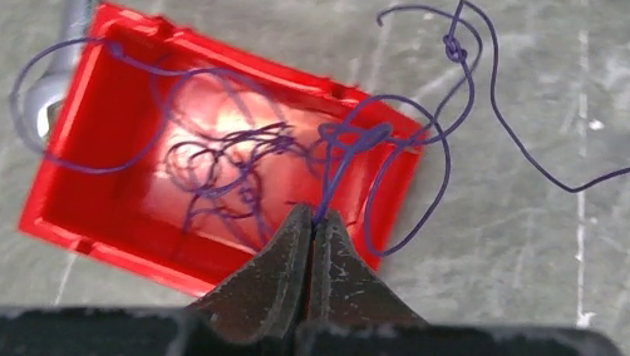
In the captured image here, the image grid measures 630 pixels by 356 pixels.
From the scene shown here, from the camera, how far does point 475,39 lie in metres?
0.33

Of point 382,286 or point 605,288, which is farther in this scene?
point 605,288

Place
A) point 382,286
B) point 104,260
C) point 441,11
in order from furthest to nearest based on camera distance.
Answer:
point 441,11 > point 104,260 > point 382,286

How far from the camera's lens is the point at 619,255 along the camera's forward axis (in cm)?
33.9

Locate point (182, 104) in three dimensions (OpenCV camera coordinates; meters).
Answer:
(-0.081, -0.046, 0.337)

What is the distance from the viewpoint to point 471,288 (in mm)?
343

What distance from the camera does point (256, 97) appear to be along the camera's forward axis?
1.105 ft

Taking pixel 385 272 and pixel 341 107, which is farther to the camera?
pixel 385 272

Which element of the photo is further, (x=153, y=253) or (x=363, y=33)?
(x=363, y=33)

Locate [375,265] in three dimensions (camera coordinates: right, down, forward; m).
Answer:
(0.035, 0.050, 0.312)

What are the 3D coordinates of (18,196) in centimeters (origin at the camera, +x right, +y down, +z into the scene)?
(-18.5, 1.1, 34.7)

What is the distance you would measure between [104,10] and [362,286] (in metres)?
0.23

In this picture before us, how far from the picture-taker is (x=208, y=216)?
13.47 inches

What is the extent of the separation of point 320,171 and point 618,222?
0.635ft

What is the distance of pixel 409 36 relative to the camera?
0.34 metres

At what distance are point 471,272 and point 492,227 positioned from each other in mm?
32

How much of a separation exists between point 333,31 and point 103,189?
0.17 m

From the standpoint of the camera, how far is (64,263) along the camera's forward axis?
0.35m

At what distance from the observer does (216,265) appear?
313 millimetres

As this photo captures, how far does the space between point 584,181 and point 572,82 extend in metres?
0.06

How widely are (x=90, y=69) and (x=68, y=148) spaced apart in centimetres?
4.0

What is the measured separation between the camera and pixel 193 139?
0.34 m

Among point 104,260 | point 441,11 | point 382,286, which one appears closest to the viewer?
point 382,286
